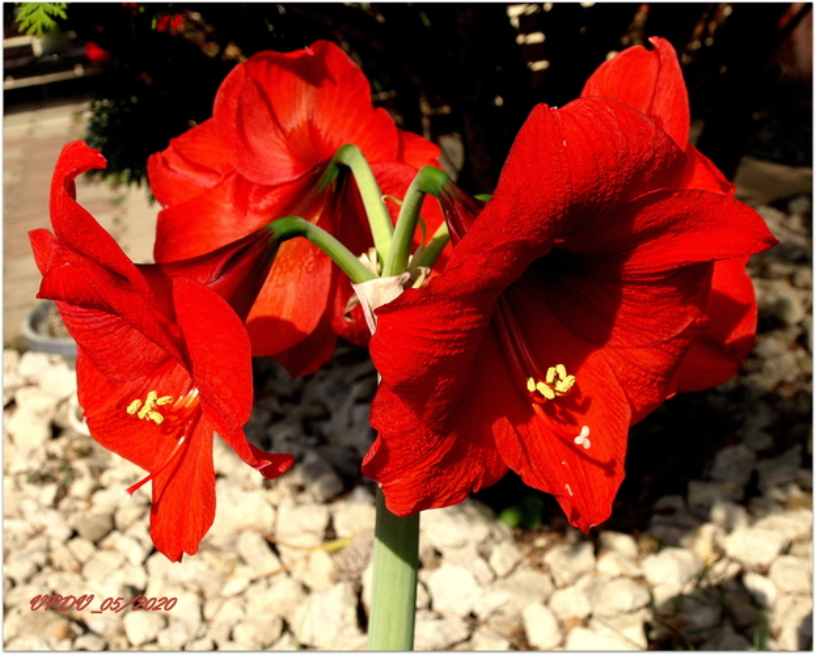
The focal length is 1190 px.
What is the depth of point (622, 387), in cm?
53.4
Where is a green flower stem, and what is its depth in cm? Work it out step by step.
Pixel: (393, 580)
Opposite edges: (381, 490), (390, 650)
Size in pixels = sqrt((390 - 381)**2 + (650 - 490)**2) = 160 px
Physical size ~ 7.8 cm
Distance = focal length * physical size / size in pixels = 1190 * 7.8 / 160 = 58.0 cm
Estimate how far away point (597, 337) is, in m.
0.539
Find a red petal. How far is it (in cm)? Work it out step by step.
Pixel: (571, 180)
Opposite edges: (451, 258), (652, 125)
Size in pixels = sqrt((652 - 451)**2 + (258 - 125)**2) = 241 px
Physical size ~ 9.3 cm
Distance = focal length * physical size / size in pixels = 1190 * 9.3 / 241 = 45.9 cm
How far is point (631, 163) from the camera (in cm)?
46.6
